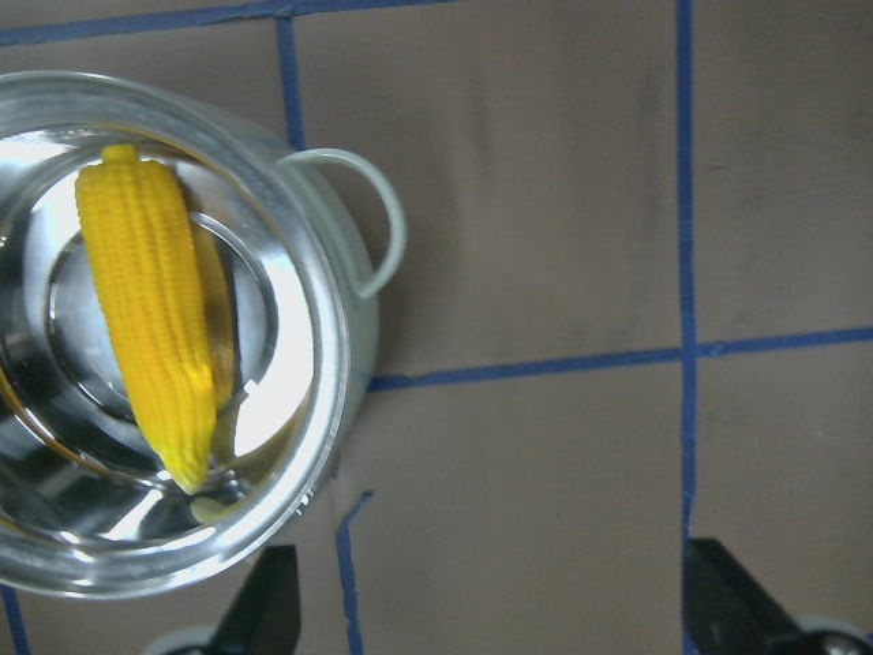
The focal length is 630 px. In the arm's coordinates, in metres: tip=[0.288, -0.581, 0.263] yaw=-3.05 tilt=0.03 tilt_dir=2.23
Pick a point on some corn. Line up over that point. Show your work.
Corn: pixel (128, 198)
Where the gripper would land: (452, 368)
Gap right in the picture ≈ -0.158 m
Gap up in the picture ≈ 0.105 m
Picture right, in the arm's axes = (cos(yaw), sin(yaw)) = (cos(-3.05), sin(-3.05)) = (-0.996, -0.091)
Picture up, in the arm's axes = (-sin(yaw), cos(yaw)) = (0.091, -0.996)
Move = gap right × picture right + gap up × picture up = -0.158 × (-0.996, -0.091) + 0.105 × (0.091, -0.996) = (0.167, -0.090) m
Goal = tip + move = (0.288, -0.581) + (0.167, -0.090) = (0.455, -0.671) m
Distance to move = √(0.167² + (-0.090)²) = 0.190 m
Already lined up (within 0.02 m)? 0.190 ≥ 0.02, so no
